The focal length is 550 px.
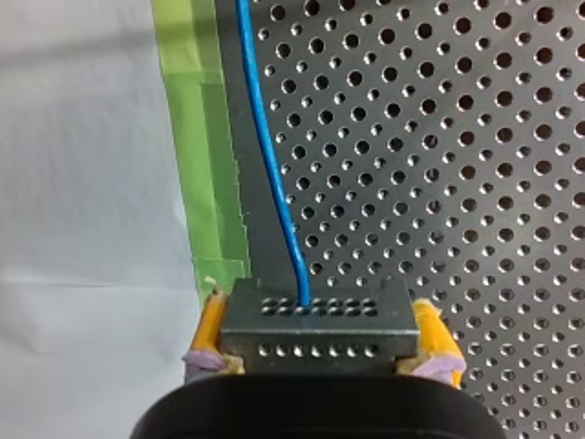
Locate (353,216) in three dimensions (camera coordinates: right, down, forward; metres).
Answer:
(0.039, -0.002, 0.348)

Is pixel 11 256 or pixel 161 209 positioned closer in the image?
pixel 161 209

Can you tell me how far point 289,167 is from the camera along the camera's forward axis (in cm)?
35.2

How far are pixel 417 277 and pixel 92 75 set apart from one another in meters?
0.250

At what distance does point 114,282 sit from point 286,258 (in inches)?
5.82

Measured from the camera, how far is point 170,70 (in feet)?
1.140

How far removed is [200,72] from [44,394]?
34.6 cm

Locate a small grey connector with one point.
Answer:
[317,317]

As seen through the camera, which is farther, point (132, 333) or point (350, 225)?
point (132, 333)

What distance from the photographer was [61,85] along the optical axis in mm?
383

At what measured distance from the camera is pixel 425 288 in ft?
1.156

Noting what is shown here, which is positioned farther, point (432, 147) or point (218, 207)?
point (218, 207)

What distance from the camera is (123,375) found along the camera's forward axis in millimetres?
463

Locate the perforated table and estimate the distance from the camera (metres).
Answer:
(516, 183), 0.313 metres

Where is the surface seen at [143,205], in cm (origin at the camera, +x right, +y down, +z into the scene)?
(-10.5, -1.0, 39.5)

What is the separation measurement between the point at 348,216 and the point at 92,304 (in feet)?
0.762

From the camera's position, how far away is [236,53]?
1.089 feet

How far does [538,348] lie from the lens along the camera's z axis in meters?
0.349

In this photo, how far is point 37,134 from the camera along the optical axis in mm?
408
